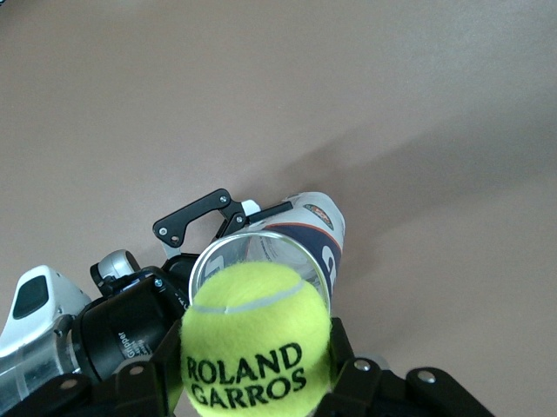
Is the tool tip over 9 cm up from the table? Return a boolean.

true

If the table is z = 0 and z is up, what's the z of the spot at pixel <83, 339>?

22.4 cm

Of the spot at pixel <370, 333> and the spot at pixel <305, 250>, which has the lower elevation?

the spot at pixel <370, 333>

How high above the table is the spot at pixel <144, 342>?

21.3 cm

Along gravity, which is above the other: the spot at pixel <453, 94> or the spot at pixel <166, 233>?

the spot at pixel <166, 233>

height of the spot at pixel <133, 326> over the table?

21.0 cm

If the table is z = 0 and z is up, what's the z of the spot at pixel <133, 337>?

21.4 cm

